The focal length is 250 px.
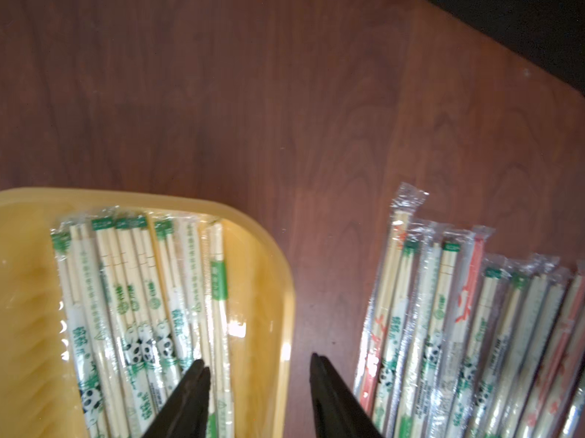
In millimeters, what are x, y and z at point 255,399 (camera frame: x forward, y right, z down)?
(187, -29, 129)

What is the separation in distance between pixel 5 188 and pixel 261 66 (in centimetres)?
18.4

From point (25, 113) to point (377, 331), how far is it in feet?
0.95

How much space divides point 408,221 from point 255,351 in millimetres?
150

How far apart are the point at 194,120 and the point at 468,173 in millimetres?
209

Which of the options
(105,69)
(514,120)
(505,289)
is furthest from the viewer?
(505,289)

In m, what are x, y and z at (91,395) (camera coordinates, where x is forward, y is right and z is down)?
(0.161, -0.144, 0.118)

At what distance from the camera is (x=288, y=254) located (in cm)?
18.8

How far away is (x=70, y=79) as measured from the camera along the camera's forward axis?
0.14 metres

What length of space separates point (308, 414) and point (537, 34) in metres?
0.31

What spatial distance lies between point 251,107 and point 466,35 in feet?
0.52

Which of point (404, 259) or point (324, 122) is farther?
point (404, 259)

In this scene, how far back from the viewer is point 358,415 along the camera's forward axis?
6.6 centimetres

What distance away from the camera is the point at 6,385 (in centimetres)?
12.9

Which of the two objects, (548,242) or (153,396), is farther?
(548,242)

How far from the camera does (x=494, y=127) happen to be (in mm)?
208

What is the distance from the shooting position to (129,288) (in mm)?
158

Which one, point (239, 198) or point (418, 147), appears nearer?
point (239, 198)

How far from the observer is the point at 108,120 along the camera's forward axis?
0.487 feet

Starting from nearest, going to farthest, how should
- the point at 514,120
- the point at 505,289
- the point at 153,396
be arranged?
the point at 153,396
the point at 514,120
the point at 505,289

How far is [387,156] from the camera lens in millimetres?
193

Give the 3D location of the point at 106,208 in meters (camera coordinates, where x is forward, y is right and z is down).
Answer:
(0.142, -0.116, -0.006)

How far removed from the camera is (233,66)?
0.16 metres
